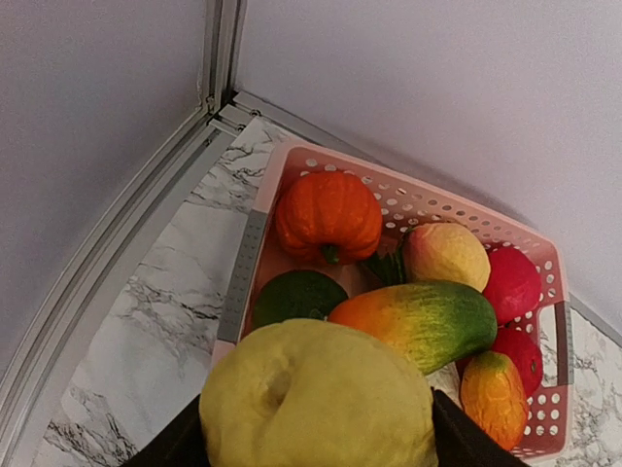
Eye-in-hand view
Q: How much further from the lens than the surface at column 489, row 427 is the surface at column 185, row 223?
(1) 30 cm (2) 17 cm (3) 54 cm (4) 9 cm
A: 4
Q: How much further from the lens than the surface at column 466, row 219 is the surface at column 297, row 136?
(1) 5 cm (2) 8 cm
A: 2
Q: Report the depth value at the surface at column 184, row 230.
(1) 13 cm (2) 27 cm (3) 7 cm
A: 2
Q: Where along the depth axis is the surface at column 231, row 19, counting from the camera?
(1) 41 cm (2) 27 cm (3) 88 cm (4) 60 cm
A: 2
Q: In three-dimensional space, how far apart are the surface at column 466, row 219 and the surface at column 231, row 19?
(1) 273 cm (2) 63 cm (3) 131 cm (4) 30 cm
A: 4
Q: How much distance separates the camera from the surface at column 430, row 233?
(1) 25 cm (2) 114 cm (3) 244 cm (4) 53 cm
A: 1
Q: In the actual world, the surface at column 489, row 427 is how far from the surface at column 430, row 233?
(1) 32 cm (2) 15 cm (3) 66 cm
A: 2
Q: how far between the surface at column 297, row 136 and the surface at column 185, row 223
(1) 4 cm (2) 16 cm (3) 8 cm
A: 2
